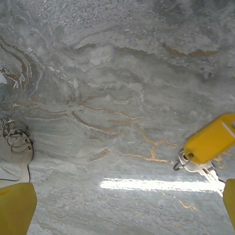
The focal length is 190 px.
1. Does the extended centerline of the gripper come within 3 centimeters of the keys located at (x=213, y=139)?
no
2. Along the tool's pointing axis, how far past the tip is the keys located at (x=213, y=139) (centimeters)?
5.1 centimeters
